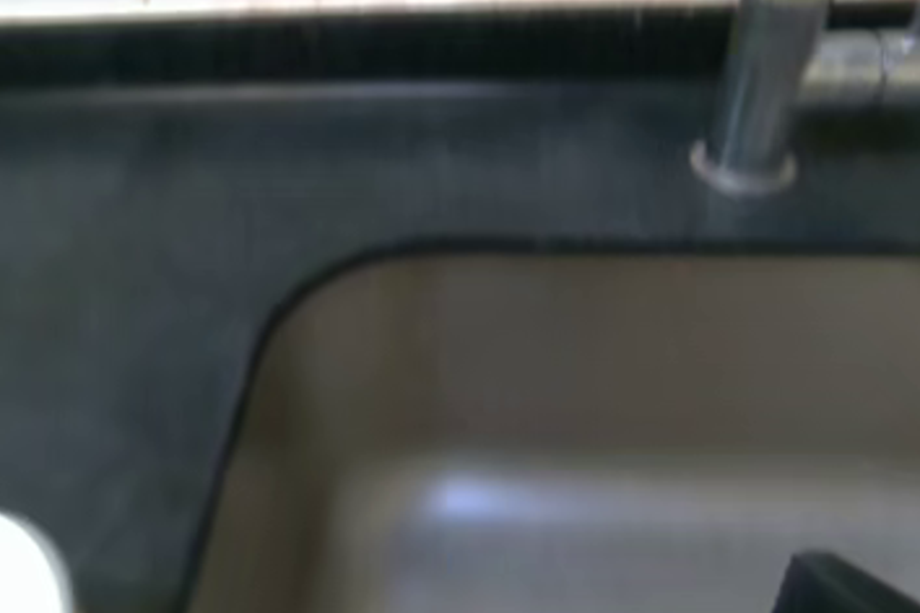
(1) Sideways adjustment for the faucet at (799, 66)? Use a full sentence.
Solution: The off-center distance of the faucet at (799, 66) from the gripper centerline is 185 mm to the right.
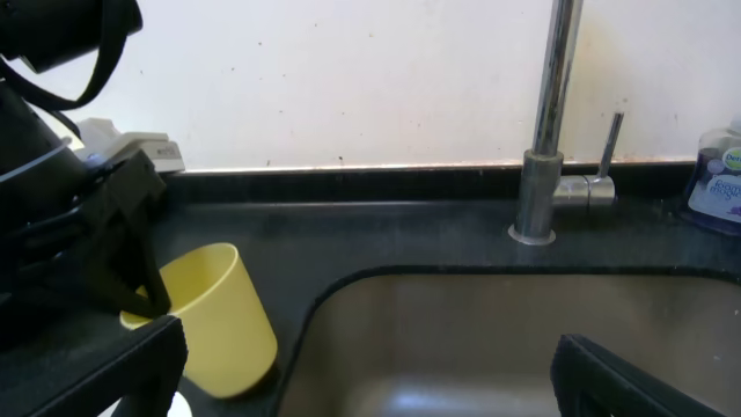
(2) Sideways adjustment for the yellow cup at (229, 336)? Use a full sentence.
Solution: The off-center distance of the yellow cup at (229, 336) from the gripper centerline is 89 mm to the left.
